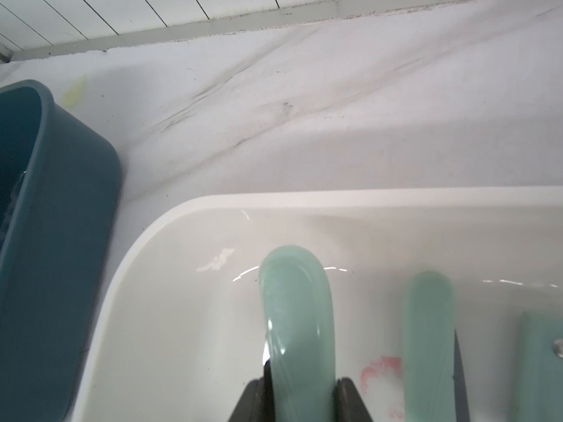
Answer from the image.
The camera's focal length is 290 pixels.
| extra depth of point column 14, row 42 over the green knife seen at column 295, row 302 | 346 millimeters |
| shallower of the white box seen at column 345, row 197 and the blue box seen at column 45, row 105 | the white box |
| point column 424, row 291/point column 300, row 385 farther from lens | point column 424, row 291 |
| range to point column 495, row 301 | 116 millimeters |
| depth margin point column 225, row 77 over point column 317, row 354 | 155 millimeters |
| point column 508, row 109 z distance from camera | 146 millimeters |
